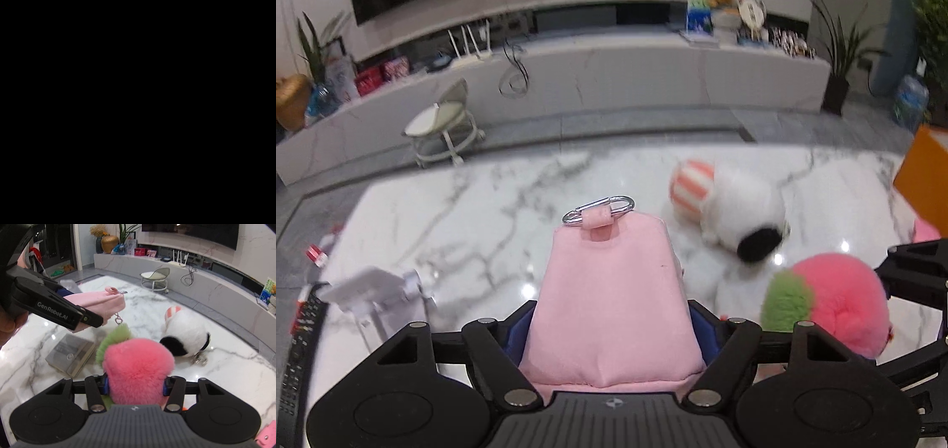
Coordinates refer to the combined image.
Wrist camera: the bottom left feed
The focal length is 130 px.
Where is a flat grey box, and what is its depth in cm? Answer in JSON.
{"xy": [70, 355], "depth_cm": 22.2}
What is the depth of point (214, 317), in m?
1.052
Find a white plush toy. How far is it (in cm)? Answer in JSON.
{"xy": [186, 334], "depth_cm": 20.1}
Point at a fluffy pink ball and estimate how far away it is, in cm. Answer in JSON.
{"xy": [138, 370], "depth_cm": 9.3}
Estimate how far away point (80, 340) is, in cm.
24.9
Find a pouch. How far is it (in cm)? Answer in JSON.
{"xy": [102, 305], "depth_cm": 18.3}
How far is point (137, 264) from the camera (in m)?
1.514
